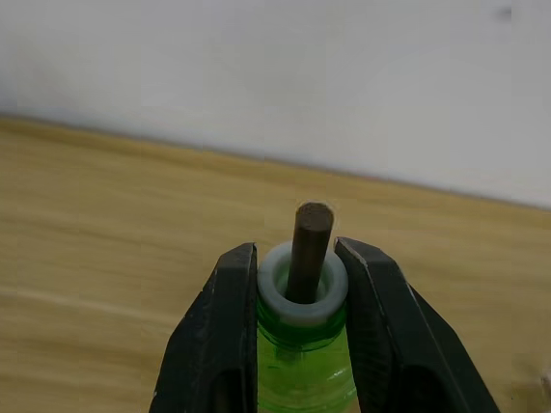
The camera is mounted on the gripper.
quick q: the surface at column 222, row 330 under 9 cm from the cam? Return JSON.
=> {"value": true}
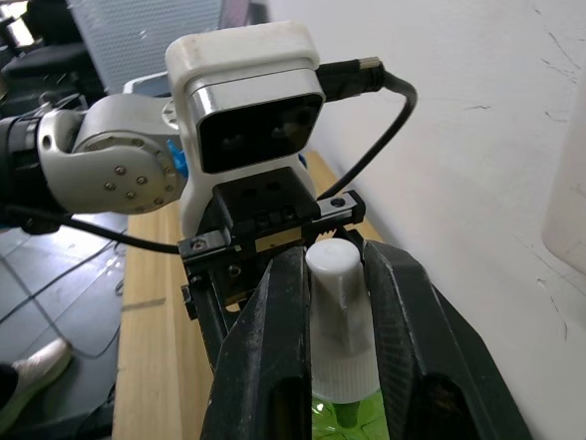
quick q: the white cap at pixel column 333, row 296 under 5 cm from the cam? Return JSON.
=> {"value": false}
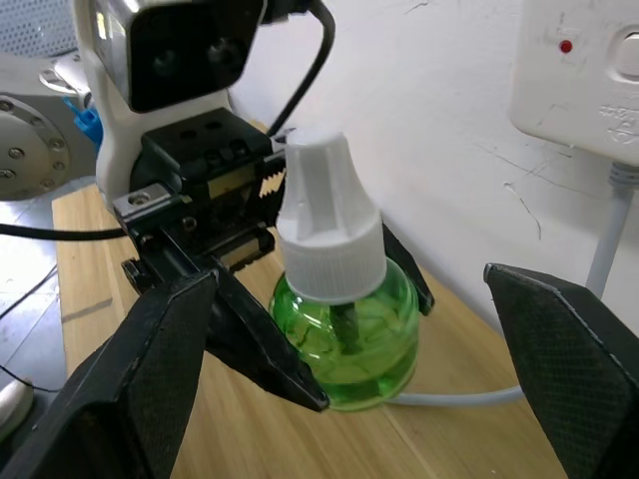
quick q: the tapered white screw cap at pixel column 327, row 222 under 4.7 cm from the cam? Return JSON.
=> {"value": false}
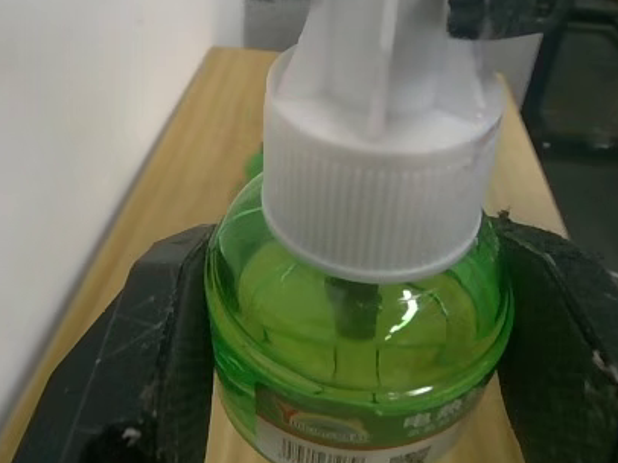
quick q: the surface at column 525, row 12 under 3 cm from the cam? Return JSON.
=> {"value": false}
